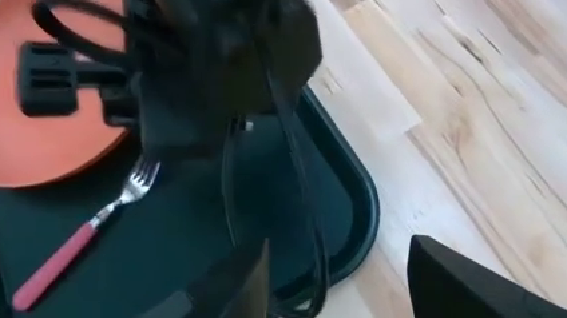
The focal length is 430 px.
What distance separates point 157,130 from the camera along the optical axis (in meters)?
0.246

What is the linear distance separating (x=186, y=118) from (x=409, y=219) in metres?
0.215

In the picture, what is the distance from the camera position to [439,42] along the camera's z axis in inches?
16.84

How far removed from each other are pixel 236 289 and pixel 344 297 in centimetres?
29.5

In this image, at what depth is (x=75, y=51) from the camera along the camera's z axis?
281mm

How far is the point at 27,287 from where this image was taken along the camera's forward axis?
0.391m

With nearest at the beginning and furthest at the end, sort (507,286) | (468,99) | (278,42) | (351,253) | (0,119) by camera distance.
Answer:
1. (507,286)
2. (278,42)
3. (351,253)
4. (468,99)
5. (0,119)

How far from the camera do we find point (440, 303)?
0.082 metres

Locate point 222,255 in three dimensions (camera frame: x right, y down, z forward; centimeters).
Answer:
(-5.3, 8.5, 37.9)

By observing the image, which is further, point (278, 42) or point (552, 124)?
point (552, 124)

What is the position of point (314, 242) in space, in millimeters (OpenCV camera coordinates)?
(27, 72, 367)

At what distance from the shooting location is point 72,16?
50.5 cm

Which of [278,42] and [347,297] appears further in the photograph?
[347,297]

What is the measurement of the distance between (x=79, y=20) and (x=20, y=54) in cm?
25.5

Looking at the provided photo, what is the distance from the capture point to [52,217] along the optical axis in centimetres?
42.1

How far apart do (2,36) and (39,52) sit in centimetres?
30.6

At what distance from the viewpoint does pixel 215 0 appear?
17.2cm

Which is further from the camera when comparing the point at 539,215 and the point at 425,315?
the point at 539,215

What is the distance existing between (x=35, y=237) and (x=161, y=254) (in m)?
0.130

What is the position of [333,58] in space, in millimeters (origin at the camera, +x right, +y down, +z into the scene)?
(51, -101, 441)

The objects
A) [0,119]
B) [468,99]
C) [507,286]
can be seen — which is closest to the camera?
[507,286]

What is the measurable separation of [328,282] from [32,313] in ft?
0.877

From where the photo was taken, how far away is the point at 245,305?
0.256ft
